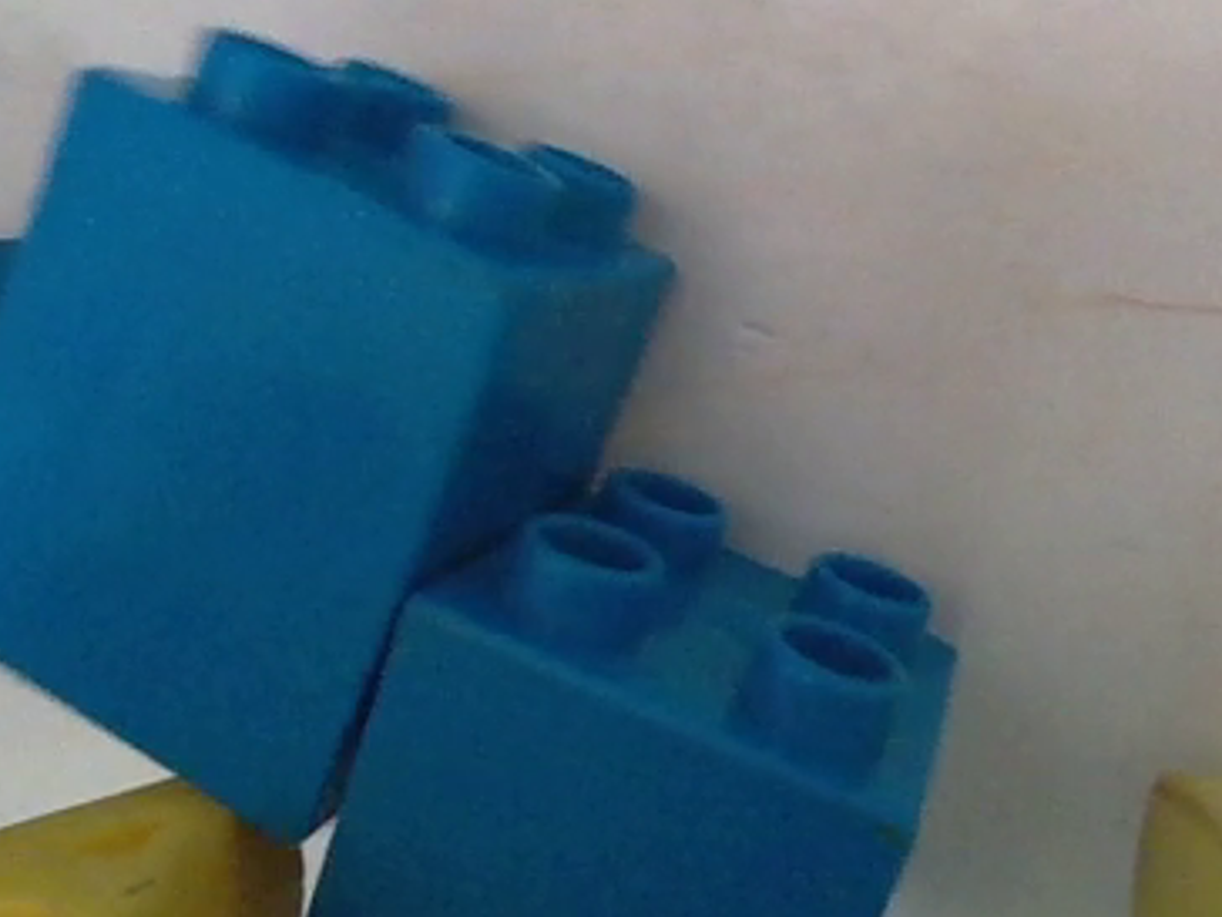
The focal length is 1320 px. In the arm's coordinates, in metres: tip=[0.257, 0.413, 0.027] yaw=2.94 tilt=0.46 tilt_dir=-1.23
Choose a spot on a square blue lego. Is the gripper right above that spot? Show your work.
Square blue lego: at (313, 340)
Going straight down, the gripper lands at: (724, 837)
Error right in the picture ~ -0.020 m
Error up in the picture ~ 0.036 m
Picture right, in the arm's axes = (cos(yaw), sin(yaw)) = (cos(2.94), sin(2.94)) = (-0.980, 0.200)
Picture up, in the arm's axes = (-sin(yaw), cos(yaw)) = (-0.200, -0.980)
Move = error right * picture right + error up * picture up = -0.020 * (-0.980, 0.200) + 0.036 * (-0.200, -0.980) = (0.012, -0.039) m
Target = tip + move = (0.257, 0.413) + (0.012, -0.039) = (0.269, 0.374) m
Distance to move = sqrt(0.012**2 + (-0.039)**2) = 0.041 m
Lined up (within 0.02 m)? 0.041 >= 0.02, so no
